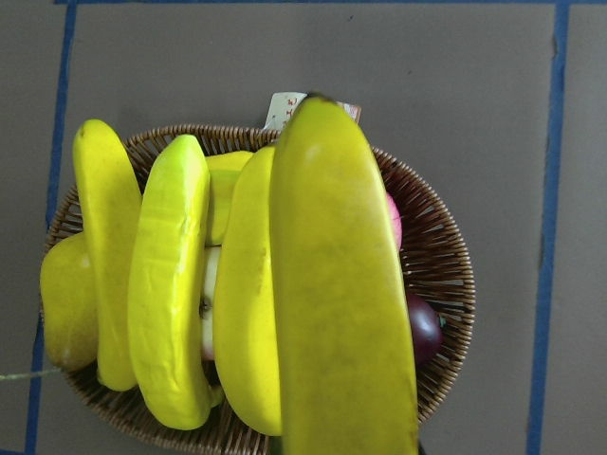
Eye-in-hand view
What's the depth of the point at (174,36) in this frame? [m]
0.367 m, roughly.
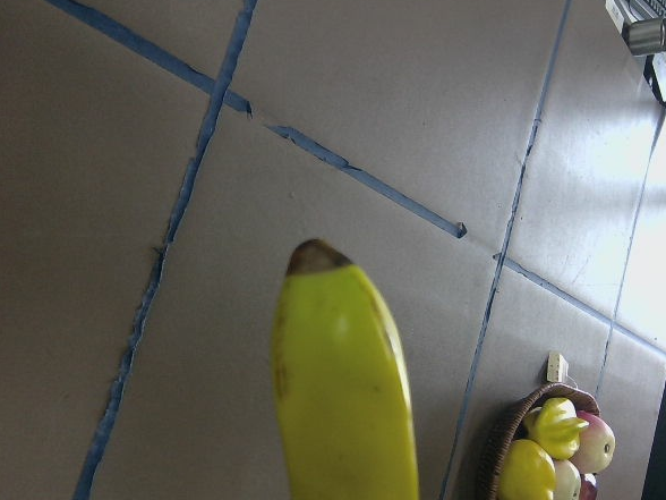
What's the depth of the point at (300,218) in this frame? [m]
0.399 m, roughly.
